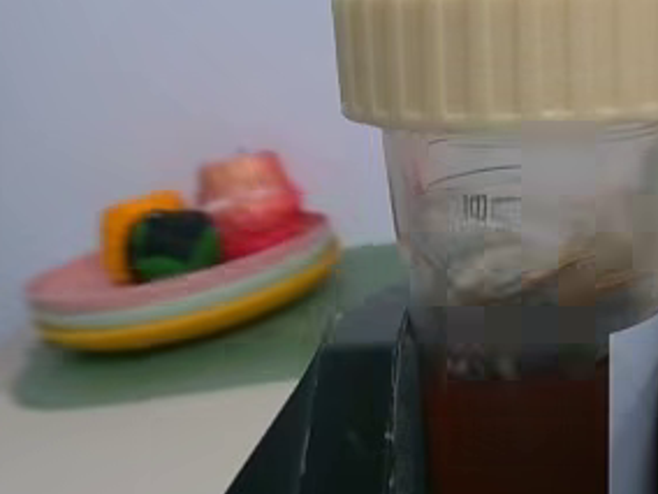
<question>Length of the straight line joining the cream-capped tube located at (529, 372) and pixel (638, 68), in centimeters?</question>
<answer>That's roughly 2.6 cm.</answer>
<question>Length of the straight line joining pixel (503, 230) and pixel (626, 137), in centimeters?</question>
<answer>That's roughly 1.2 cm.</answer>
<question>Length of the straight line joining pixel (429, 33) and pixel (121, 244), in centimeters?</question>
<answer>That's roughly 53.2 cm.</answer>
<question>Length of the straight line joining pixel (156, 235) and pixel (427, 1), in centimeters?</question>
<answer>That's roughly 51.0 cm.</answer>
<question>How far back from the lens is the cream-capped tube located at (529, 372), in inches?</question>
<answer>Close to 2.9 in.</answer>
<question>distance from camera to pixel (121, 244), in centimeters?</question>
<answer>Depth: 58.3 cm.</answer>
